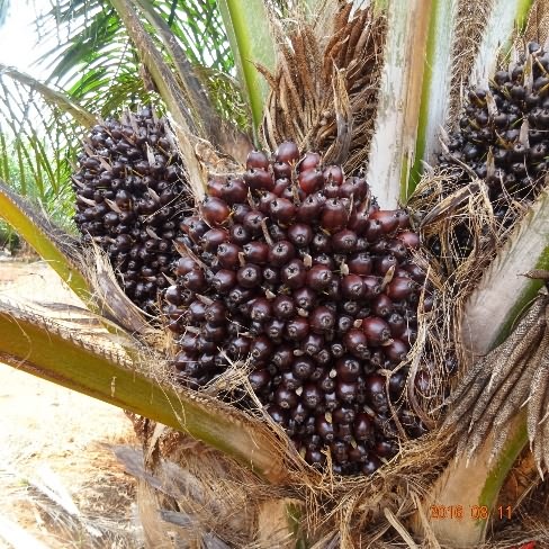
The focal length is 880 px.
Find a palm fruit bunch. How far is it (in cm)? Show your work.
Pixel: (303, 304)
Opposite edges: (249, 155), (372, 470)
Size in the image = sqrt((372 - 249)**2 + (470 - 155)**2) = 338 px
Actual size ~ 37.3 cm
Depth = focal length * actual size / size in the image = 880 * 37.3 / 338 = 97.1 cm
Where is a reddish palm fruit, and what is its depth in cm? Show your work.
Pixel: (376, 393)
Opposite edges: (371, 374), (381, 412)
Size in the image = sqrt((381 - 371)**2 + (412 - 374)**2) = 39 px
Actual size ~ 4.3 cm
Depth = focal length * actual size / size in the image = 880 * 4.3 / 39 = 97.0 cm
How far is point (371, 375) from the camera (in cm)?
97.4
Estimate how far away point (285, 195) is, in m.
0.970
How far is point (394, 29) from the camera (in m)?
1.104
